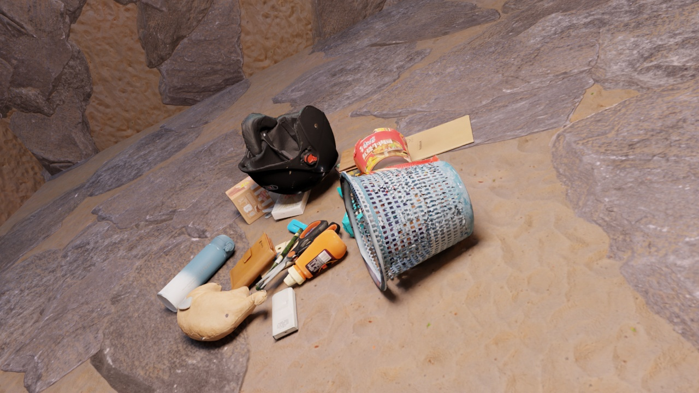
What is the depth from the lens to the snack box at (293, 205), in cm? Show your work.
Edge pixels: (274, 219), (310, 190)
Actual size across the view ≈ 12.6 cm
Size in the image = √((310 − 274)² + (219 − 190)²) = 46 px
Focal length ≈ 500 px
Distance = focal length × actual size ÷ size in the image = 500 × 12.6 ÷ 46 = 137.0 cm
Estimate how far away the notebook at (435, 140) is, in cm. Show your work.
Edge pixels: (408, 150), (471, 128)
Actual size across the view ≈ 17.3 cm
Size in the image = √((471 − 408)² + (150 − 128)²) = 67 px
Distance = focal length × actual size ÷ size in the image = 500 × 17.3 ÷ 67 = 129.1 cm
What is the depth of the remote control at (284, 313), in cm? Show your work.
Edge pixels: (284, 289), (285, 335)
Actual size across the view ≈ 9.2 cm
Size in the image = √((285 − 284)² + (335 − 289)²) = 46 px
Distance = focal length × actual size ÷ size in the image = 500 × 9.2 ÷ 46 = 100.0 cm
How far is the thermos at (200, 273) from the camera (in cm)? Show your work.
Edge pixels: (164, 305), (231, 238)
Actual size across the view ≈ 23.3 cm
Size in the image = √((231 − 164)² + (305 − 238)²) = 95 px
Distance = focal length × actual size ÷ size in the image = 500 × 23.3 ÷ 95 = 122.6 cm
